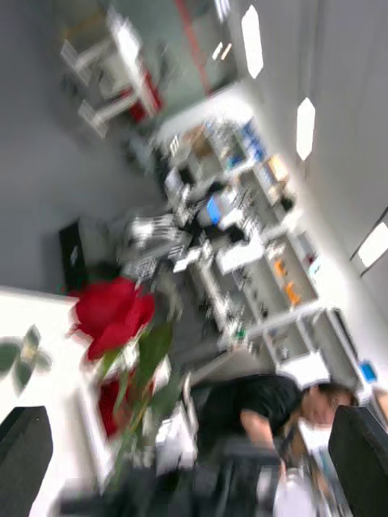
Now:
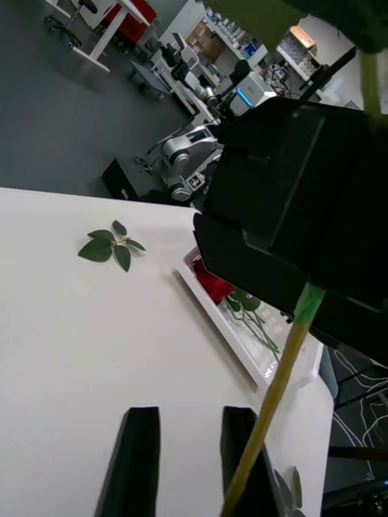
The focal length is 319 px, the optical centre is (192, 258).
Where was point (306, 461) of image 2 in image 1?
out of view
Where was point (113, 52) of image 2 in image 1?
[116, 121]
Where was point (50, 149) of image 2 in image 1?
[16, 191]
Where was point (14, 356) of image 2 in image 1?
out of view
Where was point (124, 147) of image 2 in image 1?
[92, 209]
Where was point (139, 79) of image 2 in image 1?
[130, 152]
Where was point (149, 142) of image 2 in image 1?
[119, 211]
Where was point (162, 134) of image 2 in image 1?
[134, 206]
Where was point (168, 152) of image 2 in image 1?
[129, 234]
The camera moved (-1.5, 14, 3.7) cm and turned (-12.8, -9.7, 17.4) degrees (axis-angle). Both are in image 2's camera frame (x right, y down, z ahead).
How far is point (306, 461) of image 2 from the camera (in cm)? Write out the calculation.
Match in image 1: out of view, so can't triangulate
Depth ≈ 62.3 cm
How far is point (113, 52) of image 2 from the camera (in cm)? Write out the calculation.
Match in image 1: (116, 121)
Lens distortion: too large to triangulate
Depth ≈ 503.4 cm
